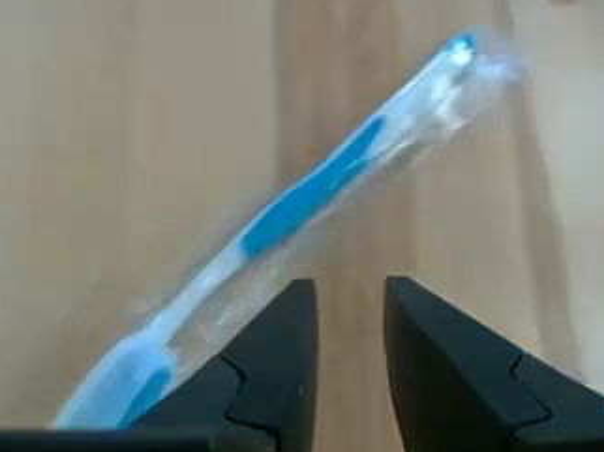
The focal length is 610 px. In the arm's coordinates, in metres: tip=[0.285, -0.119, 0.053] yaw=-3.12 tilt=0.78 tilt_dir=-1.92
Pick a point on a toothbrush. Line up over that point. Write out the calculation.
Toothbrush: at (132, 377)
Spot straight below the gripper: (258, 337)
Offset right in the image ≈ -0.033 m
Offset up in the image ≈ -0.012 m
Image right, in the arm's axes = (cos(yaw), sin(yaw)) = (cos(-3.12), sin(-3.12)) = (-1.000, -0.022)
Image up, in the arm's axes = (-sin(yaw), cos(yaw)) = (0.022, -1.000)
Move = offset right * image right + offset up * image up = -0.033 * (-1.000, -0.022) + (-0.012) * (0.022, -1.000) = (0.033, 0.013) m
New position = tip + move = (0.285, -0.119) + (0.033, 0.013) = (0.318, -0.106) m
Distance to move = sqrt(0.033^2 + 0.013^2) = 0.035 m
Lined up before moving (within 0.02 m)? 0.035 >= 0.02, so no
